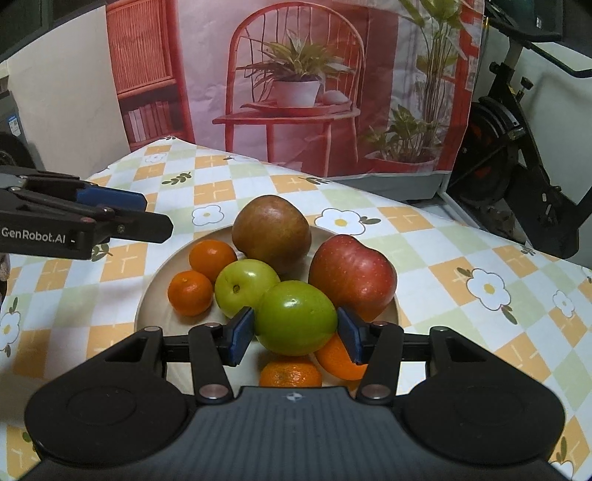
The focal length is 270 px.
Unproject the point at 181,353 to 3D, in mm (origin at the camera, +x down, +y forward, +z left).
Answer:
(38, 85, 39)

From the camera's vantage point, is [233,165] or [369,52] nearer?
[233,165]

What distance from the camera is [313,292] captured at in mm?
137

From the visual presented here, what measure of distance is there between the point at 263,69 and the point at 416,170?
70.1 centimetres

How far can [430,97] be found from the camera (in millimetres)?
803

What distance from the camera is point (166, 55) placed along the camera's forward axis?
0.552 metres

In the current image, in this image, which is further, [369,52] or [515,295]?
[369,52]

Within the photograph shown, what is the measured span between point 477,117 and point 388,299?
115.1cm

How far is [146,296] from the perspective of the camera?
0.196 meters

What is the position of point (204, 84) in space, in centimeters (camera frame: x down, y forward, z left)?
(-43.9, 64.5, 24.7)

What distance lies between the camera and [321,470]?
3.4 cm

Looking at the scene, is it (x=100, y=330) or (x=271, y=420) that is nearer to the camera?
(x=271, y=420)

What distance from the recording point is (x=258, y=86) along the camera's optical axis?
691 mm

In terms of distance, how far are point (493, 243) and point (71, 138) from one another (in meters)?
1.391

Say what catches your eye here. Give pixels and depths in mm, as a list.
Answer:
- red apple (352,276): 170 mm
- tablecloth (463,255): 266 mm
- plate (157,276): 211 mm
- green apple (296,322): 127 mm
- russet apple (272,229): 207 mm

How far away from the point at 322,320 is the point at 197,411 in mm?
89

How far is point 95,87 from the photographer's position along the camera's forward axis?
0.740 meters

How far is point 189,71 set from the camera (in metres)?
0.605
